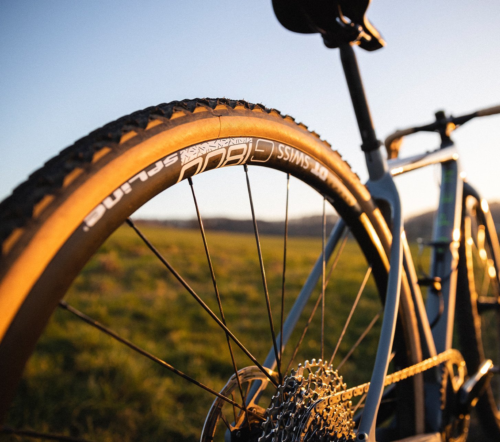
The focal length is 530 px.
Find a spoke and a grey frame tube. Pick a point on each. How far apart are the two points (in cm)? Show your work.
Spoke: at (217, 292), depth ≈ 52.5 cm
Grey frame tube: at (306, 291), depth ≈ 75.0 cm
Offset in the image plane ≈ 11.4 cm
Depth offset = 75.0 − 52.5 = 22.5 cm
Total distance = √(offset in the image plane² + depth offset²) = √(11.4² + 22.5²) = 25.2 cm
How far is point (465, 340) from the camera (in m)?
1.062
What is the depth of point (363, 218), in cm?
73.8
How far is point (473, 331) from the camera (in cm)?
105.1
